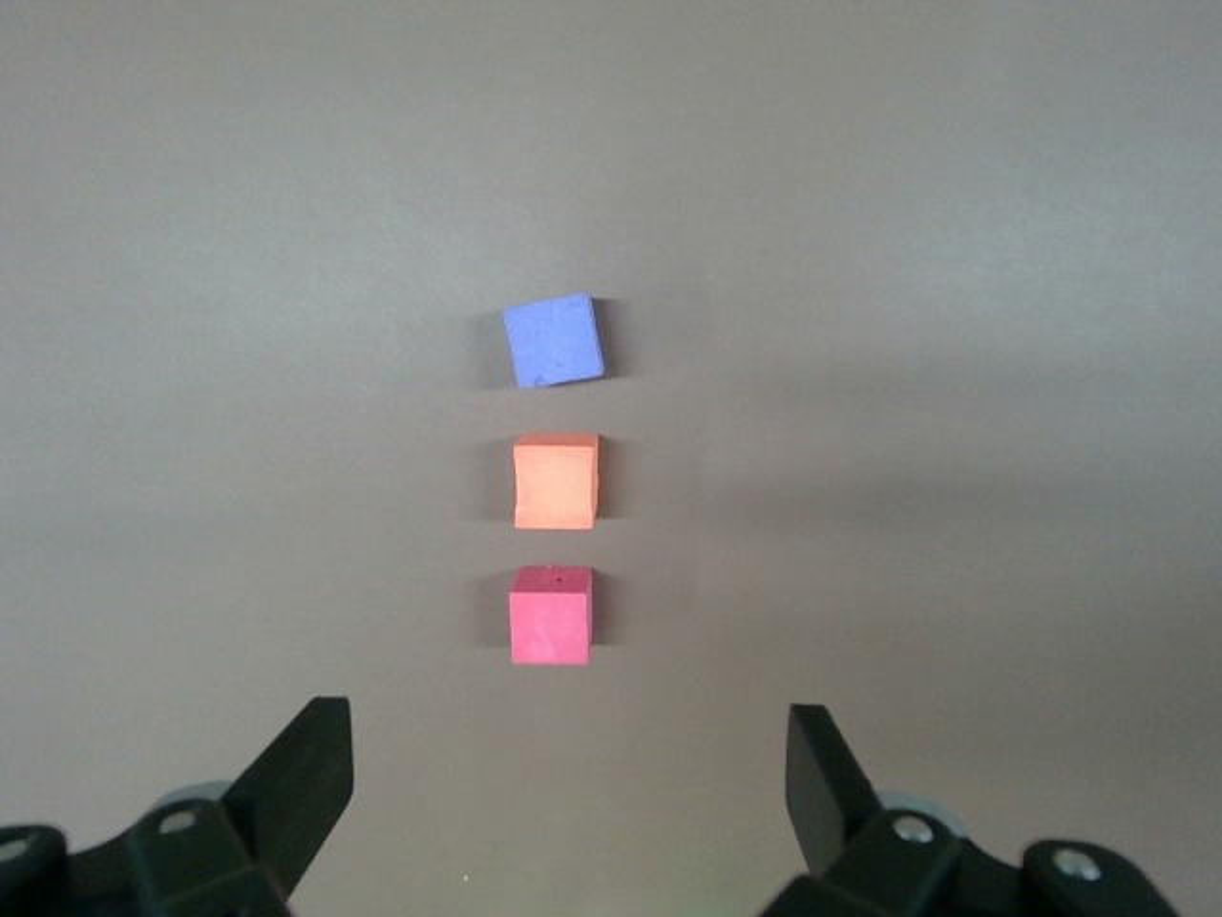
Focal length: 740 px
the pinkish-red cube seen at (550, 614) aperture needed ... 7cm
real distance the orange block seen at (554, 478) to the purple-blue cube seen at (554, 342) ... 10cm
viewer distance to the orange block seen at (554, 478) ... 55cm
